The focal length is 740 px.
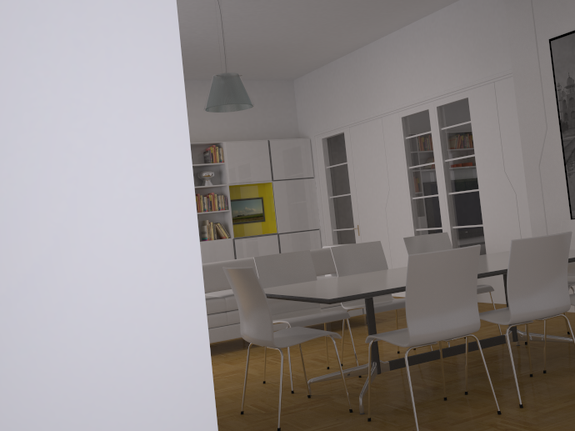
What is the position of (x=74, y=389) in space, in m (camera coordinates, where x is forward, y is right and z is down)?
(1.24, -0.34, 0.28)

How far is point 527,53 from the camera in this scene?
724cm

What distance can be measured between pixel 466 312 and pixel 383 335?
1.56 ft

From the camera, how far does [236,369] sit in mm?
6190

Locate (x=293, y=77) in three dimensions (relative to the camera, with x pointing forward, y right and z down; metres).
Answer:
(11.95, 0.10, -2.25)

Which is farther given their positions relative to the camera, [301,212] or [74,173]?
[301,212]

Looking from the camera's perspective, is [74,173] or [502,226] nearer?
[74,173]

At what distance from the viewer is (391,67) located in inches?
381

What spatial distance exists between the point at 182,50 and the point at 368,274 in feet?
17.3

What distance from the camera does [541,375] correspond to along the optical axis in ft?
15.5

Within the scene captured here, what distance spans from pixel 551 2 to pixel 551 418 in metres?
4.53

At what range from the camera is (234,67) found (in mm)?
10796

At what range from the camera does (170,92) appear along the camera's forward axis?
1.34 m

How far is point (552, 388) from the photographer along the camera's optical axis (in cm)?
437

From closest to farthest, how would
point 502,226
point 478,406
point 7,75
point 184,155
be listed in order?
point 7,75
point 184,155
point 478,406
point 502,226

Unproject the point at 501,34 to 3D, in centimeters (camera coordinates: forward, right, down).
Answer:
(776, 230, -195)

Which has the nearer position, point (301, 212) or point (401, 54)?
point (401, 54)

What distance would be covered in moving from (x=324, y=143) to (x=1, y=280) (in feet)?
34.3

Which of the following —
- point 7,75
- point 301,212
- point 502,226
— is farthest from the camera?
point 301,212

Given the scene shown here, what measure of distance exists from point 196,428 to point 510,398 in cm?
336

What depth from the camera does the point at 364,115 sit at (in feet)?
34.0

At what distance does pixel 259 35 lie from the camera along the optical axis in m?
9.12

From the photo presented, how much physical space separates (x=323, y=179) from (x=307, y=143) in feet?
2.26
